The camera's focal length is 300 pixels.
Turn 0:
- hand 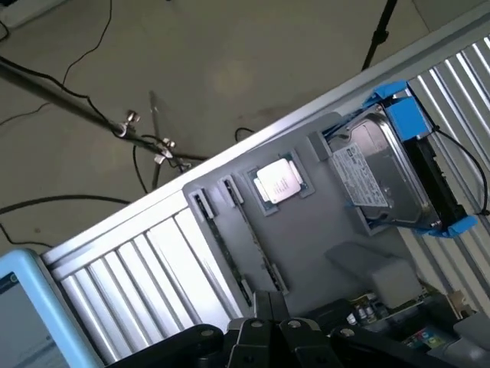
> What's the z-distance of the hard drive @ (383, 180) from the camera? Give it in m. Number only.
0.245
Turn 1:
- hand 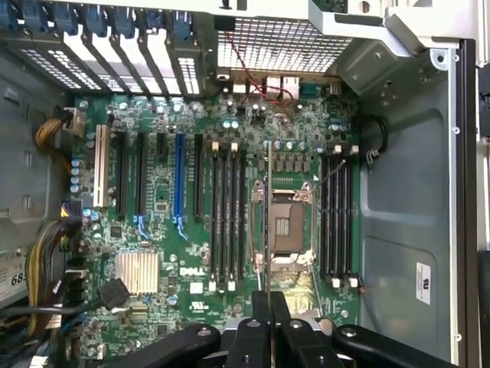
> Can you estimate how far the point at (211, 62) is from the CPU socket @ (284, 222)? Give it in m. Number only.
0.187
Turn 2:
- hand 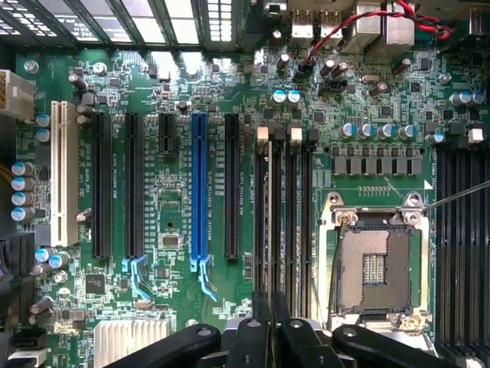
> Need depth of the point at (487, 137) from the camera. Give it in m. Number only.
0.188
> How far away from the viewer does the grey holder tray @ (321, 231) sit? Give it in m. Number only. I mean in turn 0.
0.352
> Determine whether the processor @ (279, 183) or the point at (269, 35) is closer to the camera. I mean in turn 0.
processor @ (279, 183)
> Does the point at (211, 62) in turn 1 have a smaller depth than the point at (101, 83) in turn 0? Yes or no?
Yes.
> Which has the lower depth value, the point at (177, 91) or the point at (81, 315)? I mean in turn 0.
point at (81, 315)
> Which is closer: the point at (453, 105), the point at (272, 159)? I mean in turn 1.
point at (453, 105)
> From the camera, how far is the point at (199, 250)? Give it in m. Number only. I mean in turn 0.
0.359
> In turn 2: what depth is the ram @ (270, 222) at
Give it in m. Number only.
0.193
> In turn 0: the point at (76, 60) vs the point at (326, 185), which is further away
point at (76, 60)
